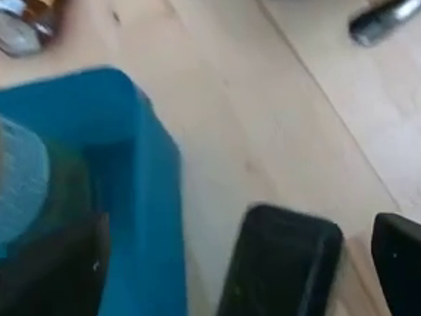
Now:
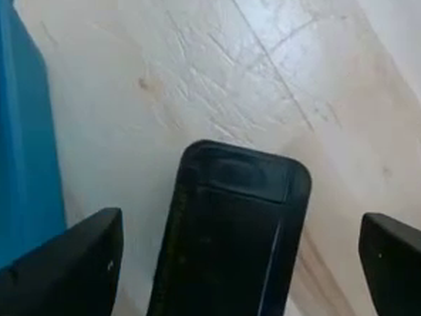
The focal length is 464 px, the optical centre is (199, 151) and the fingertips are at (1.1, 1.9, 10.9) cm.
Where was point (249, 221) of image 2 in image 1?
[290, 263]
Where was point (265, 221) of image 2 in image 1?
[297, 262]
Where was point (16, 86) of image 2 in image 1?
[146, 165]
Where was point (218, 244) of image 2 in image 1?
[264, 280]
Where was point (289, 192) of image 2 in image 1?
[319, 243]
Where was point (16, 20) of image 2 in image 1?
[153, 120]
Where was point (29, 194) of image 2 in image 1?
[146, 239]
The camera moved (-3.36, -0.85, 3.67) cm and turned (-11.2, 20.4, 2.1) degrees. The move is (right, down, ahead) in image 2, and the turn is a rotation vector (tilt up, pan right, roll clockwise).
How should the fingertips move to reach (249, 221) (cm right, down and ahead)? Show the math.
Same point in image 1: (290, 263)
Lens distortion: small
Corrected for the turn = (290, 263) rotated by (11.2, -20.4, -2.1) degrees = (125, 169)
Disparity in x = 125 - 249 = -124 px
Pixels from centre = 125 - 199 = -74 px
Depth = (focal length · move right - pixels from centre · move ahead) / disparity = (464 · (-3.36) - (-74) · 3.67) / (-124) = (-1559.04 - (-271.58)) / (-124) = -1287.46 / (-124) = 10.4 cm
Right of the camera = (x - centre x) · depth / focal length = (249 - 199) · 10.4 / 464 = 1.1 cm
Down from the camera = (y - centre y) · depth / focal length = (221 - 151) · 10.4 / 464 = 1.6 cm
Offset = (right, down, depth) - fingertips = (1.1, 1.6, 10.4) - (1.1, 1.9, 10.9) = (0.0, -0.3, -0.5) cm
Is that point where the fingertips would close? yes
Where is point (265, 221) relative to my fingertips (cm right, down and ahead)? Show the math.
Same point in image 1: (297, 262)
Lens distortion: small
Corrected for the turn = (297, 262) rotated by (11.2, -20.4, -2.1) degrees = (131, 167)
Disparity in x = 131 - 265 = -134 px
Pixels from centre = 131 - 199 = -68 px
Depth = (focal length · move right - pixels from centre · move ahead) / disparity = (464 · (-3.36) - (-68) · 3.67) / (-134) = (-1559.04 - (-249.56)) / (-134) = -1309.48 / (-134) = 9.8 cm
Right of the camera = (x - centre x) · depth / focal length = (265 - 199) · 9.8 / 464 = 1.4 cm
Down from the camera = (y - centre y) · depth / focal length = (221 - 151) · 9.8 / 464 = 1.5 cm
Offset = (right, down, depth) - fingertips = (1.4, 1.5, 9.8) - (1.1, 1.9, 10.9) = (0.3, -0.4, -1.1) cm
Is that point where the fingertips would close? yes
